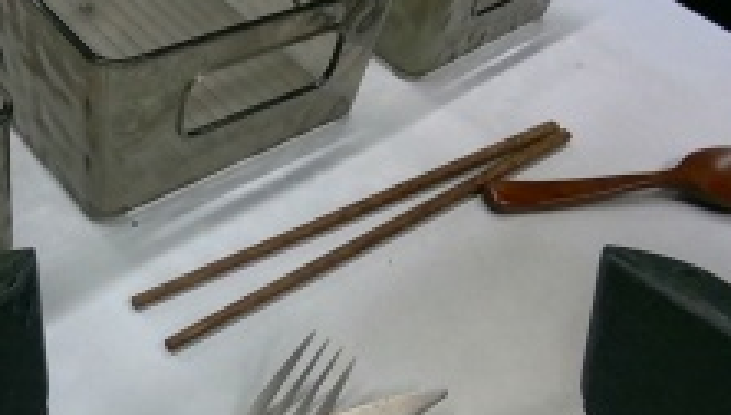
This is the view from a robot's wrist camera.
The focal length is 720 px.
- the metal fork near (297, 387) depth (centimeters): 23
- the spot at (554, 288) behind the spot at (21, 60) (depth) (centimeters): 7
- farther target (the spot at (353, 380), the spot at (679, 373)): spot at (353, 380)
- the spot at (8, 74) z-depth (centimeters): 27
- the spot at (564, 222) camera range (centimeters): 35
